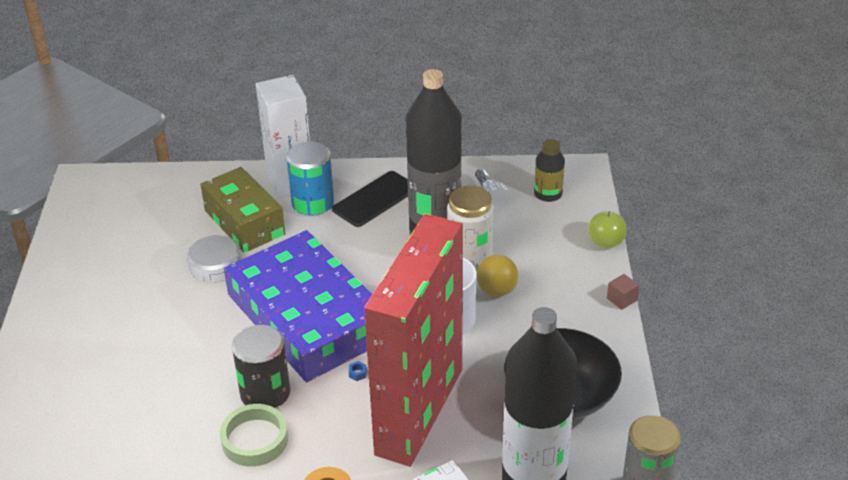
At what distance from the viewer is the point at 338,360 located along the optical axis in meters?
1.86

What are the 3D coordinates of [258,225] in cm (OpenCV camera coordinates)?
(-27.2, -2.4, 204.6)

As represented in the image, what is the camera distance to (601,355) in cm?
182.0

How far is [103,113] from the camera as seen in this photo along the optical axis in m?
2.72

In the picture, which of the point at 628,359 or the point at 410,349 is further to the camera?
the point at 628,359

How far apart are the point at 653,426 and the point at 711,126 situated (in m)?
1.96

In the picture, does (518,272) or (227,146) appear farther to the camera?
(227,146)

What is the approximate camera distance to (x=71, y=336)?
1922 millimetres

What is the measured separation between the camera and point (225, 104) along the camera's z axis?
3542mm

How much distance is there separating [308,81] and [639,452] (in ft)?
7.38

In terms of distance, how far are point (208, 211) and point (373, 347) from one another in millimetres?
650

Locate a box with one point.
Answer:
(281, 126)

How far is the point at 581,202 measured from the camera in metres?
2.15

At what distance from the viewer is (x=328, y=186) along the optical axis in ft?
6.91

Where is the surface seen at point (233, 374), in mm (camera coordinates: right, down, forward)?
(-284, 201, 1855)

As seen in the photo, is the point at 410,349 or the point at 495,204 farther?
the point at 495,204

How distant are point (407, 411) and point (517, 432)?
0.15 m

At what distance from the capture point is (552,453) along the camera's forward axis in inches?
63.04
